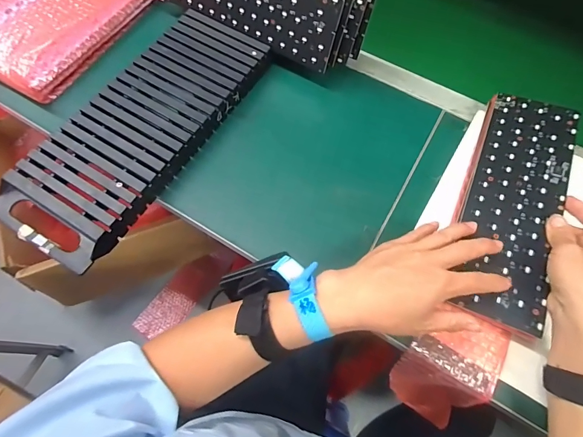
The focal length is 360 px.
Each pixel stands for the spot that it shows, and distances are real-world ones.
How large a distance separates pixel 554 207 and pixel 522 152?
7.4cm

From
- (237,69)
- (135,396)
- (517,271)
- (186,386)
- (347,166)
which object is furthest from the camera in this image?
(347,166)

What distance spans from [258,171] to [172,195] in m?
0.116

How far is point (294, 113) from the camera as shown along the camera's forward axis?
0.487 m

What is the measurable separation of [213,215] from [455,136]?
32.3cm

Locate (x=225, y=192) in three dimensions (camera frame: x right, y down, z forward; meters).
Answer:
(-0.083, -0.035, 0.454)

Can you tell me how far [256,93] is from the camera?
18.71 inches

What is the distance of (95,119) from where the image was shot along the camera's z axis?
41.8cm

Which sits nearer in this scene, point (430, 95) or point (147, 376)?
point (147, 376)

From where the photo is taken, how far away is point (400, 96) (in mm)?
480

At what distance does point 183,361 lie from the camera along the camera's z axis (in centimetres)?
30.8

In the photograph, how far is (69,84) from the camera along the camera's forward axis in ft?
1.562

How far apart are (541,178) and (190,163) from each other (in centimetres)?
40.2

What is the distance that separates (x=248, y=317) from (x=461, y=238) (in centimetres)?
21.1

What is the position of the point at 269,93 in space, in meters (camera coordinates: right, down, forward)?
(-0.030, -0.172, 0.479)

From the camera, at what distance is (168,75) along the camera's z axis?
1.475 feet

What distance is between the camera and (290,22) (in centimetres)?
42.9

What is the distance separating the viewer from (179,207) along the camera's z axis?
420 millimetres

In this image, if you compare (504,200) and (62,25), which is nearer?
(504,200)

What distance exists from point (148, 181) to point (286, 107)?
21.0 centimetres

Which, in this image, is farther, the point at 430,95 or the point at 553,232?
the point at 430,95

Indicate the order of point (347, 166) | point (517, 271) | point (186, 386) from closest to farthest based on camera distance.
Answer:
point (186, 386)
point (517, 271)
point (347, 166)

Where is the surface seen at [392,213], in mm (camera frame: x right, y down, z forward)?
(116, -7, 411)
